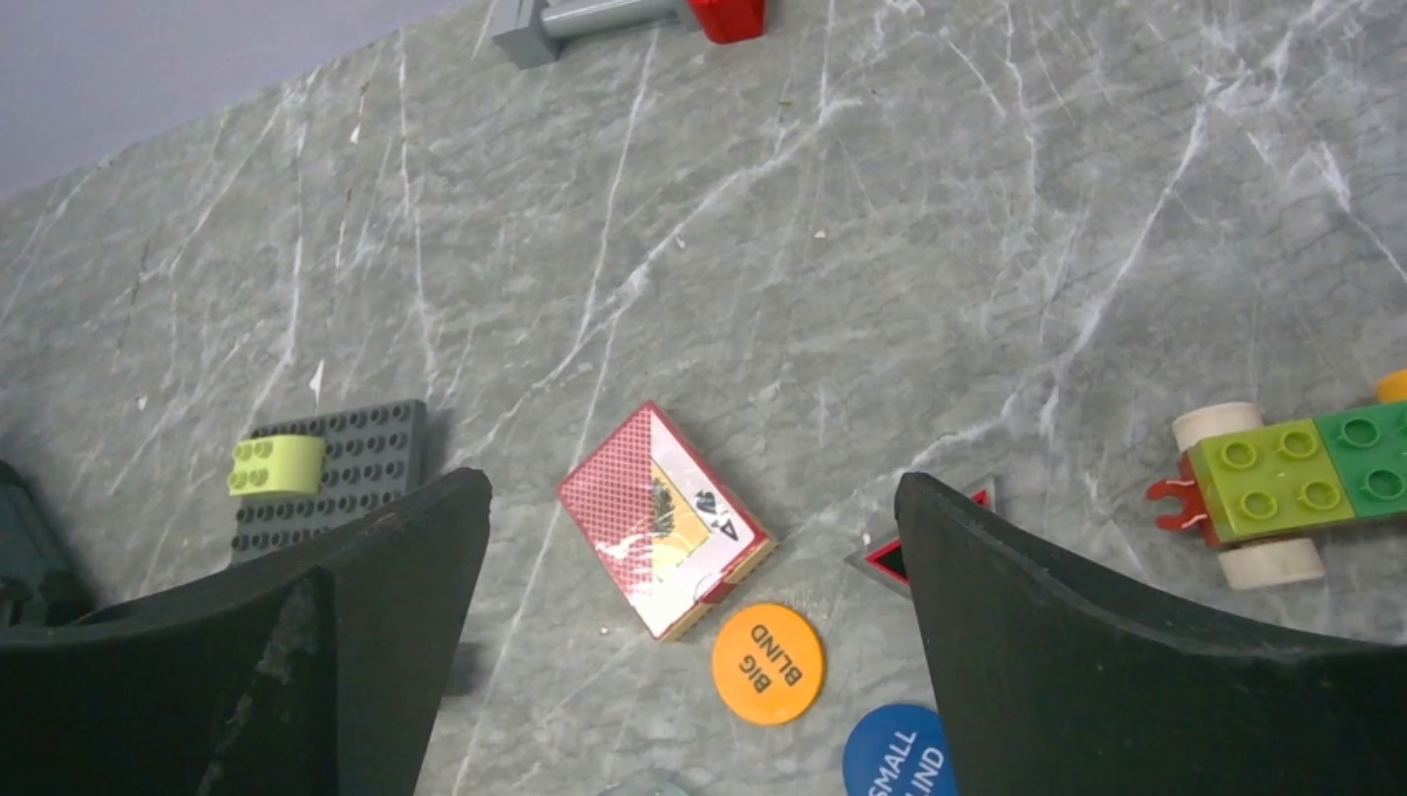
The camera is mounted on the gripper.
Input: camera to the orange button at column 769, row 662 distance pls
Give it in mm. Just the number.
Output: 302
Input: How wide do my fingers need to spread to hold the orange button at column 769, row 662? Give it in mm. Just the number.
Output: 49
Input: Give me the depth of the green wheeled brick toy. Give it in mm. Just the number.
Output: 221
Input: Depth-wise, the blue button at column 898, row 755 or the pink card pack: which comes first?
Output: blue button
